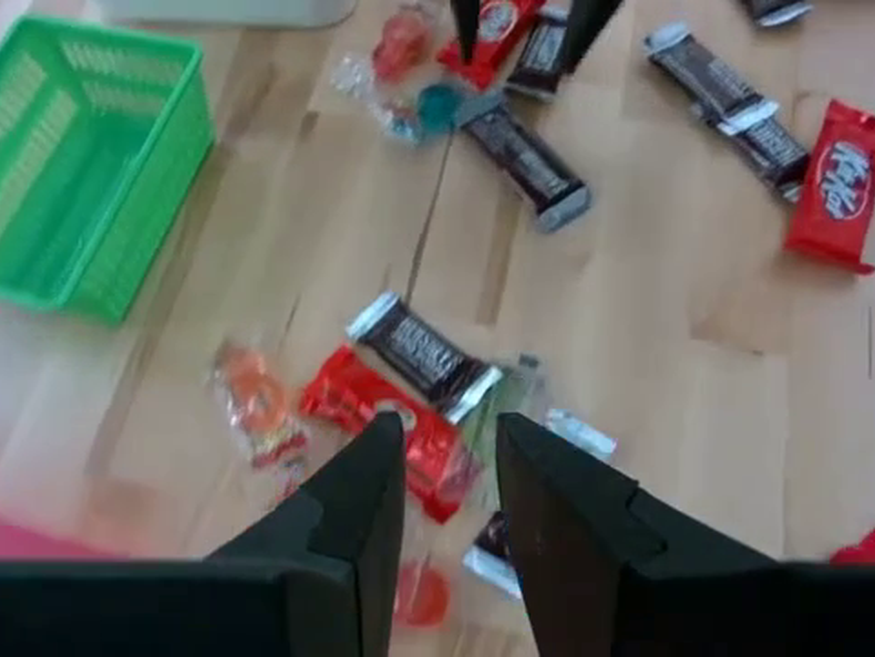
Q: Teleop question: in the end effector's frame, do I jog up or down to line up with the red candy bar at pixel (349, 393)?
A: down
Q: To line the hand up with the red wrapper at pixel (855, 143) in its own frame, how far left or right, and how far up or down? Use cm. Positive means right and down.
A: 21.1, -4.6
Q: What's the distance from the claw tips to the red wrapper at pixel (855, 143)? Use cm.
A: 29.6
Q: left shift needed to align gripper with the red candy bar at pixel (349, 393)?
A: Yes.
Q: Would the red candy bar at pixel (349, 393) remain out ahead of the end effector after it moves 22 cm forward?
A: No.
